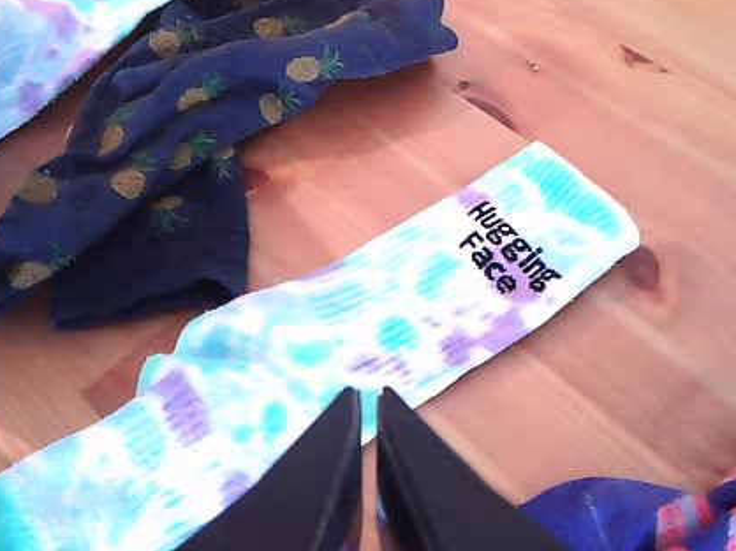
I need to know: is the spot at pixel (152, 433) over 20 inches from the camera? Reply YES or NO.

NO

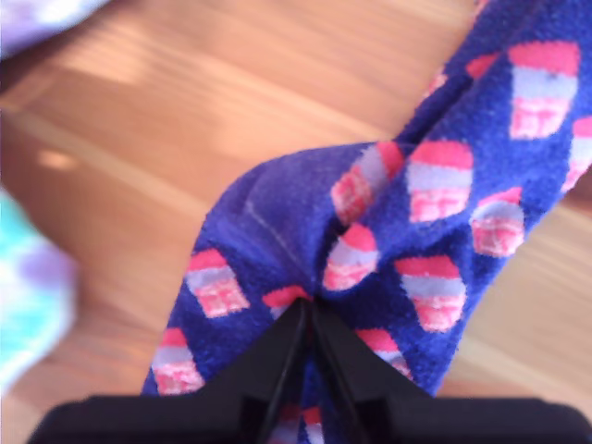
I need to know: is the spot at pixel (555, 374) over 8 inches from the camera? Reply YES or NO.

NO

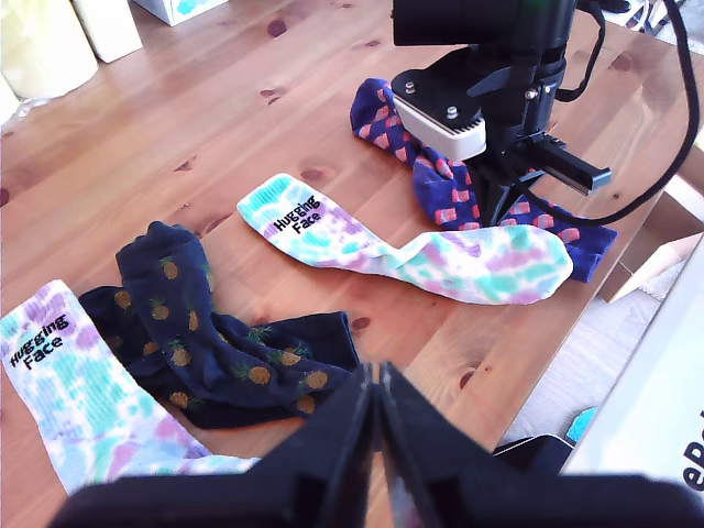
I need to know: is the spot at pixel (636, 166) over 50 inches from the camera? Reply YES or NO.

NO

